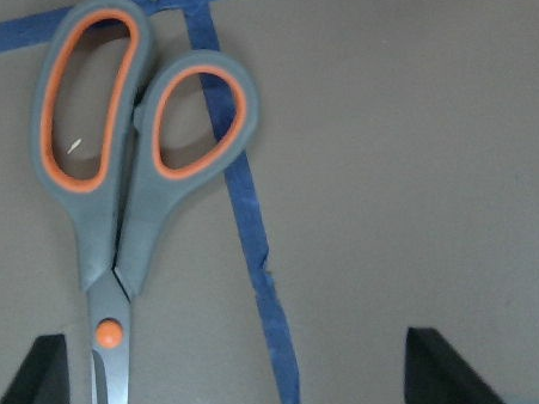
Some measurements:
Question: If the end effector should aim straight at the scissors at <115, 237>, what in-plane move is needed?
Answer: 0.039 m to the left / 0.020 m up

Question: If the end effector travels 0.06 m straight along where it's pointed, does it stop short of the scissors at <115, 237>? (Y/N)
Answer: N

